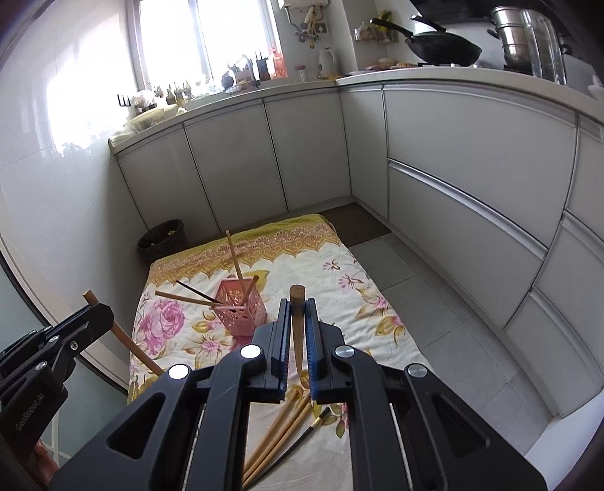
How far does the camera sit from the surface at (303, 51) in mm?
1207 millimetres.

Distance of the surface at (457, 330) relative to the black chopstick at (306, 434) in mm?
646 millimetres.

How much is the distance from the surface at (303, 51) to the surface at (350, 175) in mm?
1005 millimetres.

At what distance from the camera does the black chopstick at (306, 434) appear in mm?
263 millimetres.

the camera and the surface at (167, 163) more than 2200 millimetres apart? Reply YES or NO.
NO.

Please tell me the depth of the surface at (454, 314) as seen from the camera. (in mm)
681 millimetres.

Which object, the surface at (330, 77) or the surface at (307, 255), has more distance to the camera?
The surface at (330, 77).

